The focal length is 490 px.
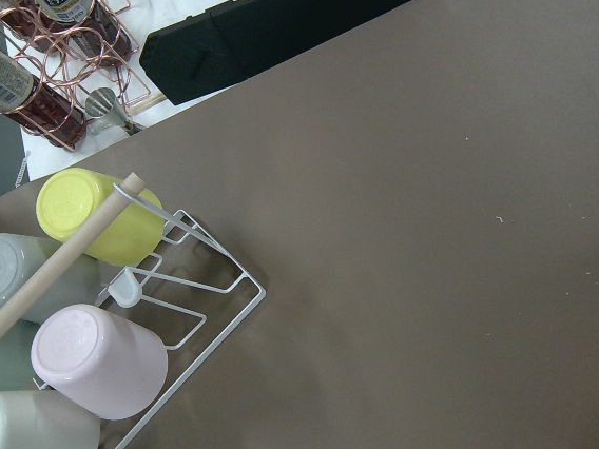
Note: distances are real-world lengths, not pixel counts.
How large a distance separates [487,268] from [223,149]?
0.981 ft

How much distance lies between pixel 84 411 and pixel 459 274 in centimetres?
33.2

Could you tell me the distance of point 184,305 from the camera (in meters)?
0.495

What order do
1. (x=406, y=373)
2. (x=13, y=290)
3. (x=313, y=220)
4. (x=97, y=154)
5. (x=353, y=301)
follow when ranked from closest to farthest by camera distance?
(x=13, y=290), (x=406, y=373), (x=353, y=301), (x=313, y=220), (x=97, y=154)

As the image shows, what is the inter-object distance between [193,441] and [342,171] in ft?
0.966

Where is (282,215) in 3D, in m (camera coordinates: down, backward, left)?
(-0.009, -0.499, 0.018)

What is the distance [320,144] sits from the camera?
51.3 centimetres

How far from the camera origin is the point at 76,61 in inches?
28.67

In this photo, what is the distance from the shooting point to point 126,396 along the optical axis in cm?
36.2

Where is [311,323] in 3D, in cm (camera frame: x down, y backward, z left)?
(9.2, -45.8, -1.1)

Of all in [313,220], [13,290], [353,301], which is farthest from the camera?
[313,220]

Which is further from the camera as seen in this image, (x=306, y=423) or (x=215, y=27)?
(x=215, y=27)

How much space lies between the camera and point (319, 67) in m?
0.541

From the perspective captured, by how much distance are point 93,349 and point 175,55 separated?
37.3cm

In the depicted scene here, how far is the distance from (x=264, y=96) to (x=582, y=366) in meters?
0.405

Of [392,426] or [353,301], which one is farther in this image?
[353,301]

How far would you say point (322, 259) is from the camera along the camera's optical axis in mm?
474

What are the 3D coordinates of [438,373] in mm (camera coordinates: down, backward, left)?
(128, -416, -119)

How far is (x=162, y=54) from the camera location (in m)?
0.570

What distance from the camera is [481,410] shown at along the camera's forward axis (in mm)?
399

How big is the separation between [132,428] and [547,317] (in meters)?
0.392

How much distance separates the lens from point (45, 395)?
1.219 feet

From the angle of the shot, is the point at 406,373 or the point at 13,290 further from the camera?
the point at 406,373
